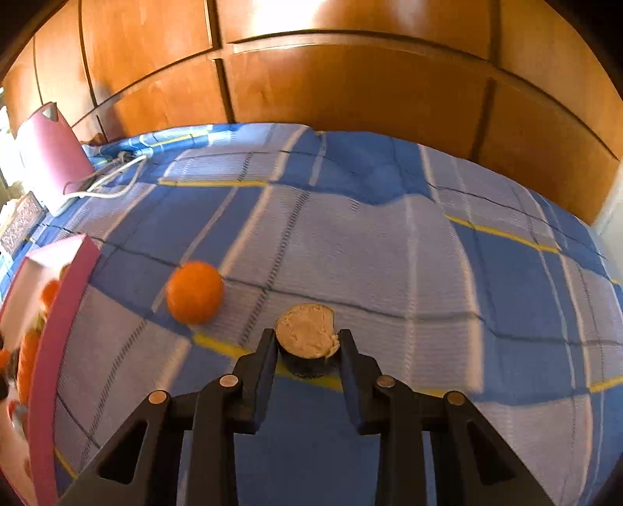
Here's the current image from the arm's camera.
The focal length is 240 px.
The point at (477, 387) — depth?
Somewhere near 9.1 cm.
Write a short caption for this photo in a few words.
Gripper reaching over a checked cloth
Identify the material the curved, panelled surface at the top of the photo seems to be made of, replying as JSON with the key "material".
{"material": "wood"}
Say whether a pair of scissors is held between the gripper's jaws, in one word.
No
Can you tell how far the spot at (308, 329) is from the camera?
It's 10.9 cm away.
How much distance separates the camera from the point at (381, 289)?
The point at (381, 289) sits about 14.9 cm away.
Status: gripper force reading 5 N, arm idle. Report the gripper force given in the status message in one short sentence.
The gripper force is 5 N.
